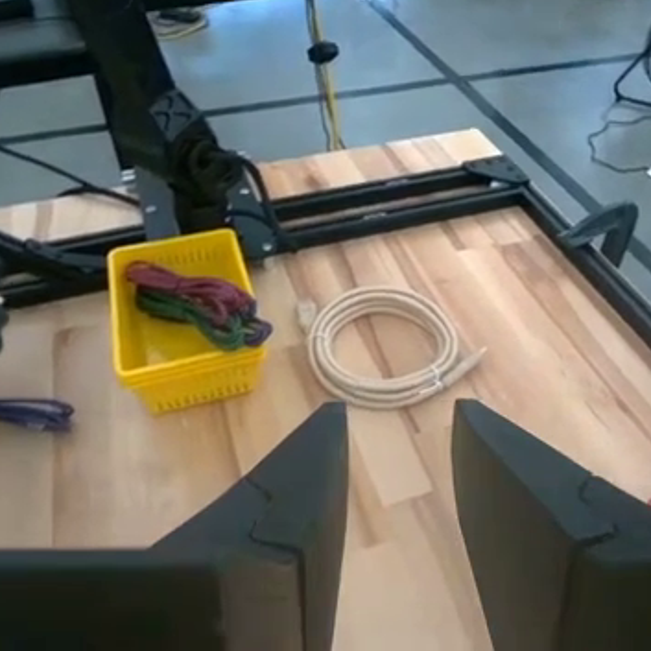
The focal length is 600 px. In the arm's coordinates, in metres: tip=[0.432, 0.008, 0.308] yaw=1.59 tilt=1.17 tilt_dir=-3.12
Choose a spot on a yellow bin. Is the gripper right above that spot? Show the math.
Yellow bin: pixel (174, 367)
Going straight down, the gripper lands: below the picture
Error right in the picture ≈ -0.140 m
Error up in the picture ≈ 0.230 m
Picture right, in the arm's axes = (cos(yaw), sin(yaw)) = (cos(1.59), sin(1.59)) = (-0.019, 1.000)
Picture up, in the arm's axes = (-sin(yaw), cos(yaw)) = (-1.000, -0.019)
Move = error right × picture right + error up × picture up = -0.140 × (-0.019, 1.000) + 0.230 × (-1.000, -0.019) = (-0.227, -0.144) m
Target = tip + move = (0.432, 0.008) + (-0.227, -0.144) = (0.205, -0.136) m
Distance to move = √((-0.227)² + (-0.144)²) = 0.269 m
Lined up (within 0.02 m)? 0.269 ≥ 0.02, so no
